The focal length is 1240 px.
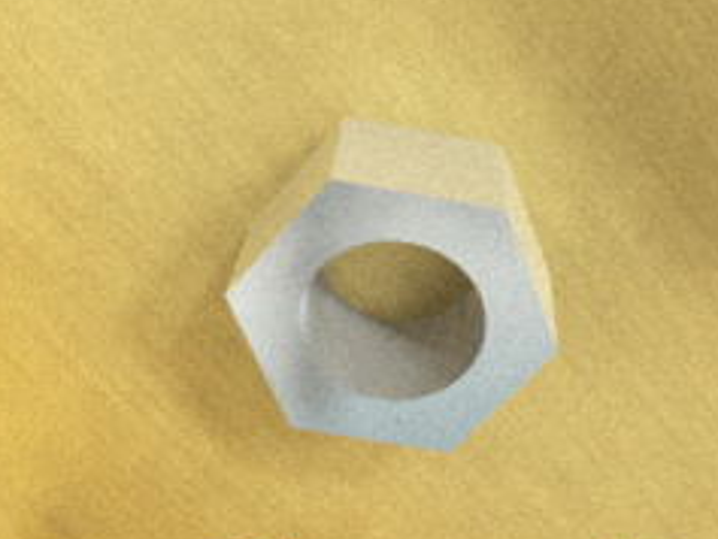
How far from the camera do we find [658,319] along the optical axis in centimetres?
18.4

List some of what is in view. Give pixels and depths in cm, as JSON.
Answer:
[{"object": "nut", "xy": [377, 355], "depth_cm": 17.9}]

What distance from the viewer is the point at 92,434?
0.665ft

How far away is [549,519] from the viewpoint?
0.204m

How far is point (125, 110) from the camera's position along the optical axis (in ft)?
0.572

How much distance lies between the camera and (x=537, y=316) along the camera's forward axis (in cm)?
16.1
